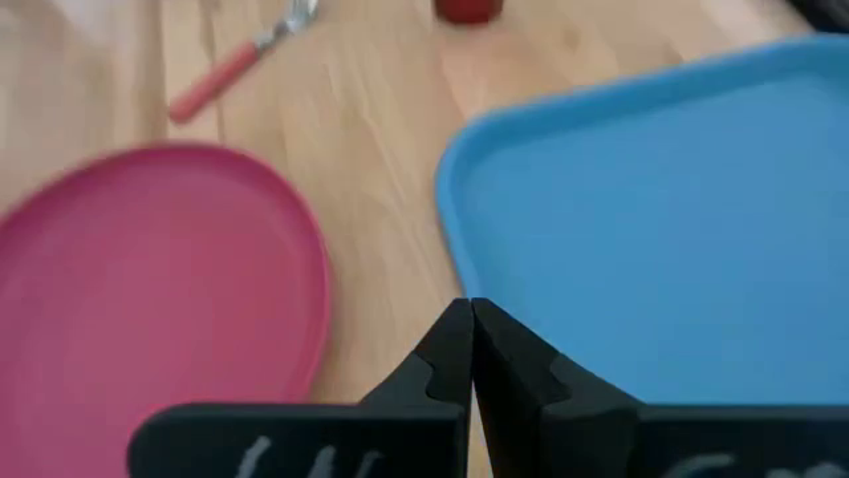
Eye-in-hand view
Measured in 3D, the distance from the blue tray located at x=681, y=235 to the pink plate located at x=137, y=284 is 14.3 inches.
